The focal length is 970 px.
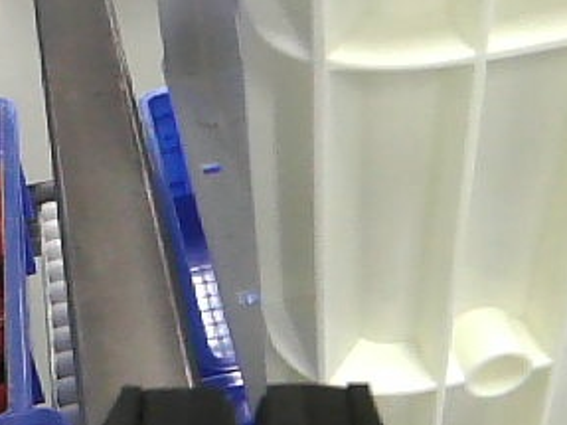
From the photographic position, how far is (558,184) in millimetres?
205

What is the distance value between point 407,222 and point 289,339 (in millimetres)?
43

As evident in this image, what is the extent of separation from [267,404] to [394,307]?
115 millimetres

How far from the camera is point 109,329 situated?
324 mm

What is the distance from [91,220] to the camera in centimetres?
36.0

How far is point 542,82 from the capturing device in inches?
7.28

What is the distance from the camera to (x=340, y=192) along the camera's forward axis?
19.1 cm

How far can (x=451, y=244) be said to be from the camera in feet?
0.655

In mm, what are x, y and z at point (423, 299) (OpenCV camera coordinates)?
(31, 19, 216)

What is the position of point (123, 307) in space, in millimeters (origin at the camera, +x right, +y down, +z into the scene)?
(-55, 32, 331)

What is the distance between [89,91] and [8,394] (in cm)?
46.2

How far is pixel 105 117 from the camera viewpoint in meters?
0.405

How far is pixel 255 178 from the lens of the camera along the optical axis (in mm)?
204

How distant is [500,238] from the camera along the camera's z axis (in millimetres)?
213

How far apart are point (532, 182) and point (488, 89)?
3.1cm

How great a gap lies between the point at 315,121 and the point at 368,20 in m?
0.021

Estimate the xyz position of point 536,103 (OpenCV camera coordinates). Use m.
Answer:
(0.048, -0.021, 0.188)

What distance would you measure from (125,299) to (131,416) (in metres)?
0.233
